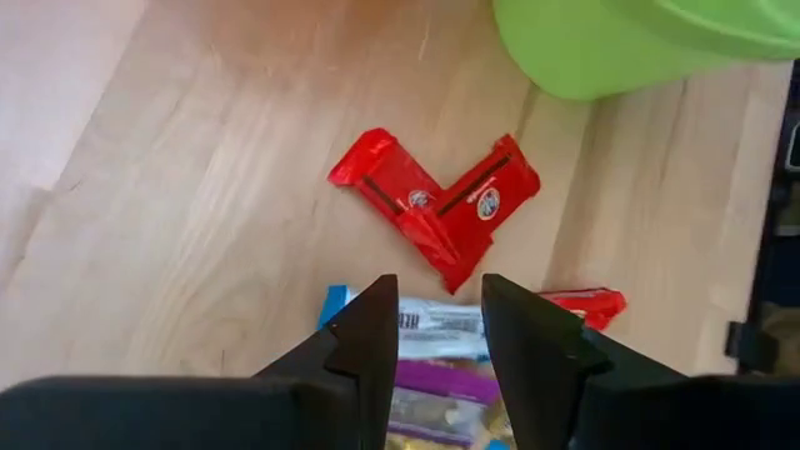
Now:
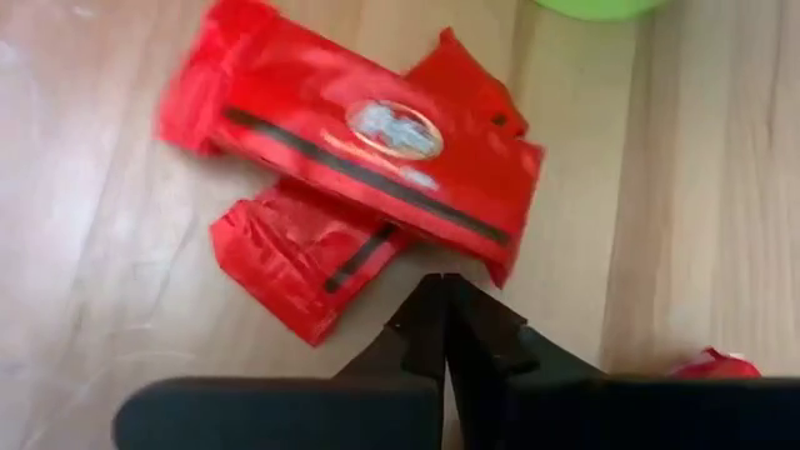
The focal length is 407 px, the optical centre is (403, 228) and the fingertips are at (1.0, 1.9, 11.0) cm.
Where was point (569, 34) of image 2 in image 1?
[551, 106]
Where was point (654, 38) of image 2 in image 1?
[600, 112]
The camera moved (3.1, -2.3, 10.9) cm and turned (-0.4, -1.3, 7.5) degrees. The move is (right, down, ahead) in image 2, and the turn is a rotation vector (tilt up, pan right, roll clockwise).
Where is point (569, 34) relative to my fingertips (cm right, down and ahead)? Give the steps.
Match in image 1: (551, 106)
Lens distortion: small
With the camera's turn undone = (551, 106) rotated by (0.4, 1.3, -7.5) degrees = (544, 83)
Shift in y = 83 − 34 = 49 px
Pixels from centre = 83 − 228 = -145 px
Depth = (focal length × move down − pixels from centre × move ahead) / shift = (407 × (-2.3) − (-145) × 10.9) / 49 = (-936.1 − (-1580.5)) / 49 = 644.4 / 49 = 13.2 cm
Right of the camera = (x − centre x) × depth / focal length = (569 − 403) × 13.2 / 407 = 5.4 cm
Down from the camera = (y − centre y) × depth / focal length = (34 − 228) × 13.2 / 407 = -6.3 cm
From the fingertips = (right, down, depth) − fingertips = (5.4, -6.3, 13.2) − (1.0, 1.9, 11.0) = (4.4, -8.2, 2.2) cm
Between the fingers? no
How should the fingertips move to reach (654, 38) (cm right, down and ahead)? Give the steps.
Match in image 1: (600, 112)
Lens distortion: small
With the camera's turn undone = (600, 112) rotated by (0.4, 1.3, -7.5) degrees = (595, 82)
Shift in x = 595 − 654 = -59 px
Pixels from centre = 595 − 403 = 192 px
Depth = (focal length × move right − pixels from centre × move ahead) / shift = (407 × 3.1 − 192 × 10.9) / (-59) = (1261.7 − 2092.8) / (-59) = -831.1 / (-59) = 14.1 cm
Right of the camera ≈ 8.8 cm
Down from the camera ≈ -6.7 cm
From the fingertips = (right, down, depth) − fingertips = (8.8, -6.7, 14.1) − (1.0, 1.9, 11.0) = (7.8, -8.6, 3.1) cm
Between the fingers? no
